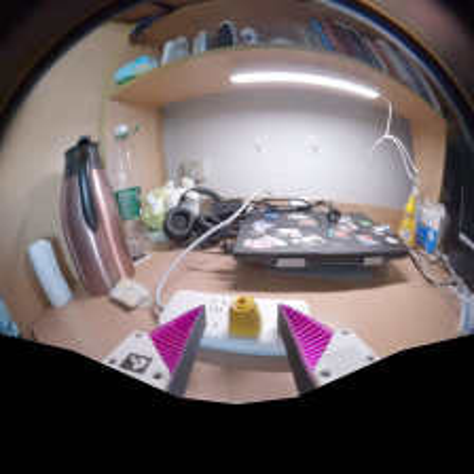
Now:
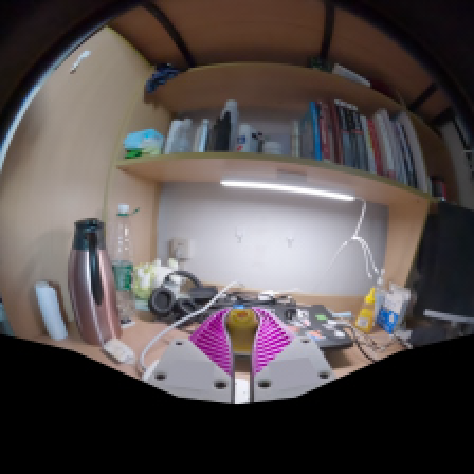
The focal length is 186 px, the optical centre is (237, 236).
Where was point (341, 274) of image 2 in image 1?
[372, 185]
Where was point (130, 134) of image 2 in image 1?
[120, 68]
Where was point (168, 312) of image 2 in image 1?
[188, 233]
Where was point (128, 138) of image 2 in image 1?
[118, 72]
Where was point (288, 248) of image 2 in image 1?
[314, 155]
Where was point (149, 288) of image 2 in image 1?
[162, 213]
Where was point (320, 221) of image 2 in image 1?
[343, 127]
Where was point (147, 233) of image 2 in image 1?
[154, 160]
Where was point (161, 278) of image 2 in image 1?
[176, 199]
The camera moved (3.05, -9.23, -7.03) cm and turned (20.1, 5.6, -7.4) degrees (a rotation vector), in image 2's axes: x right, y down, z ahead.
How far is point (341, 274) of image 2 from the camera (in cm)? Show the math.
In image 1: (372, 185)
Lens distortion: too large to triangulate
Depth ≈ 75.1 cm
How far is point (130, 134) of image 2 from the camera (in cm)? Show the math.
In image 1: (120, 68)
Lens distortion: too large to triangulate
Depth ≈ 47.1 cm
